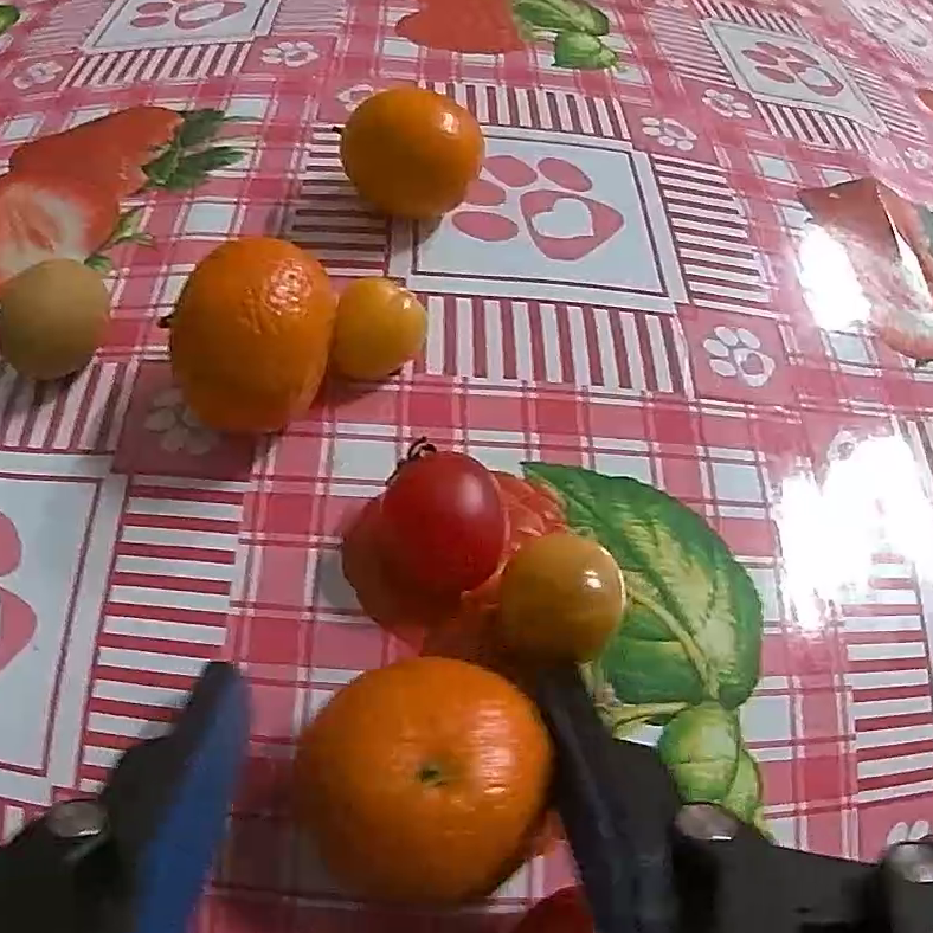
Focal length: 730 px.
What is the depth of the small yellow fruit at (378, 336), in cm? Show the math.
Actual size ≈ 2.2 cm
Edge pixels: (372, 382), (387, 278)
Apparent size = √((387 - 372)² + (382 - 278)²) = 105 px
Distance = focal length × actual size / apparent size = 730 × 2.2 / 105 = 15.3 cm
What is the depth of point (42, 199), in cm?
18.5
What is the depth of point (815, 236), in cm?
18.9
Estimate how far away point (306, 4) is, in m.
0.24
